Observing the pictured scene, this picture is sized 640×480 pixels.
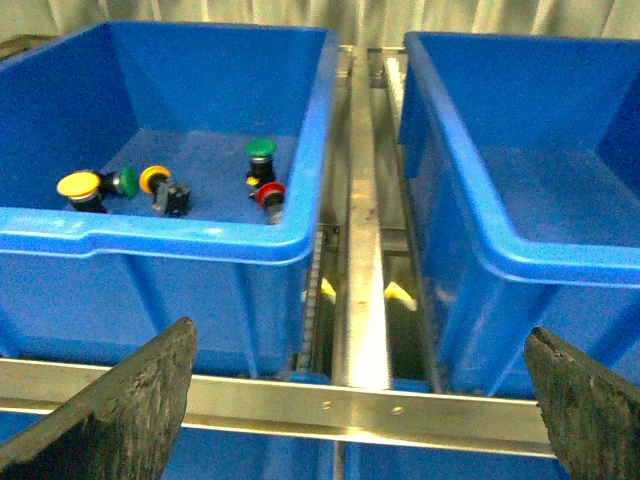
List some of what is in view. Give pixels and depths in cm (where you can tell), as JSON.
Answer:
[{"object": "smaller yellow button", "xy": [155, 177], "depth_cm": 52.5}, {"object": "large-capped yellow button", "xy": [79, 184]}]

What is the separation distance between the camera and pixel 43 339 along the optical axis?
313 mm

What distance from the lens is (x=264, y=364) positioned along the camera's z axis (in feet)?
1.05

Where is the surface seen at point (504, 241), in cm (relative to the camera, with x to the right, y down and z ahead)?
(10.2, -0.2, 21.9)

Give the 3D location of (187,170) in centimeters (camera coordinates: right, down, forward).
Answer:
(-19.6, -11.1, 58.7)

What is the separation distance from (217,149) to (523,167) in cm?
48.9

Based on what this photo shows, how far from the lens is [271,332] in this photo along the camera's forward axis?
0.956 ft

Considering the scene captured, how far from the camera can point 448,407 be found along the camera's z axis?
30.2 cm

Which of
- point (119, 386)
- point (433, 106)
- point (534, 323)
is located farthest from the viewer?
point (433, 106)

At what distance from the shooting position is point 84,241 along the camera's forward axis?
0.22m

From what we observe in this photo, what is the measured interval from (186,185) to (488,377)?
444 millimetres

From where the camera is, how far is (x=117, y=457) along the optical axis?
0.228 feet

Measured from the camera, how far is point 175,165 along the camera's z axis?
1.961 feet

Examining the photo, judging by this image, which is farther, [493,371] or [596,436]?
[493,371]

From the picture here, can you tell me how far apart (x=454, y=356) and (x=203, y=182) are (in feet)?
1.33

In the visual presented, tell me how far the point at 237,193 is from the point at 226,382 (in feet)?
0.99

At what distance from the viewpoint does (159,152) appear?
0.63 meters

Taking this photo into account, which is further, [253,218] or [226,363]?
[253,218]
